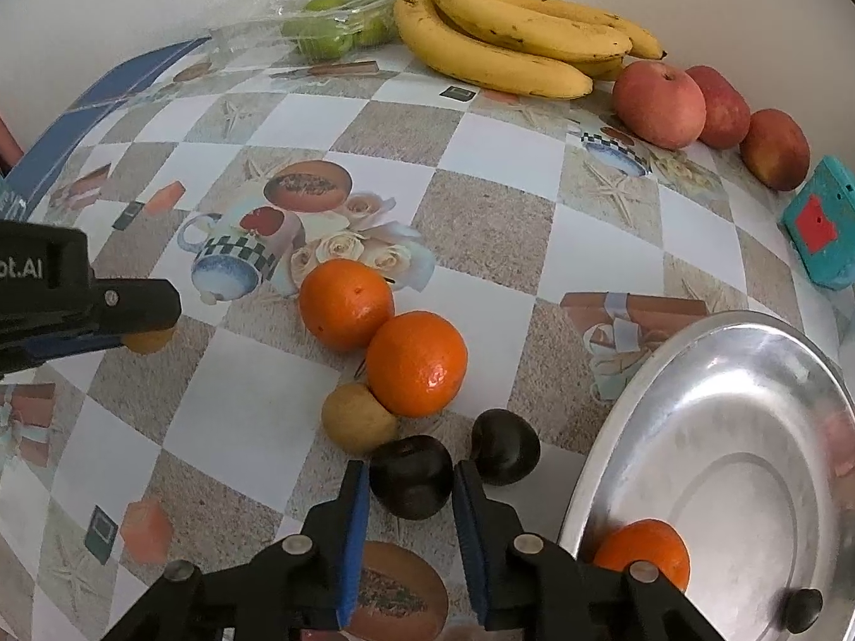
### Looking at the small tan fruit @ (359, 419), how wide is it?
0.025 meters

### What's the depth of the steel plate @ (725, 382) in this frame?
0.137 meters

